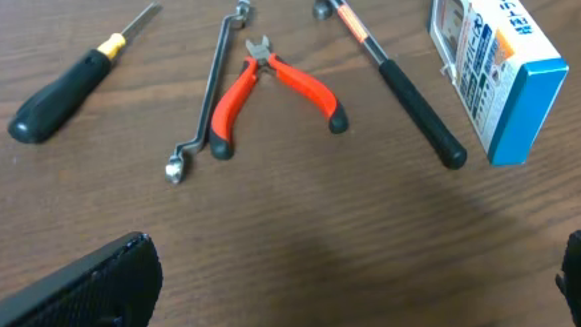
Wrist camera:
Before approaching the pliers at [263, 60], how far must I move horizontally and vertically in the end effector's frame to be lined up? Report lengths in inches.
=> left 2 inches, down 1 inch
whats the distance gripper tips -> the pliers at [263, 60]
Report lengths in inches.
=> 9 inches
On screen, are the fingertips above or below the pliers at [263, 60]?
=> below
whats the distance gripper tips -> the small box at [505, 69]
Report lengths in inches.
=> 6 inches
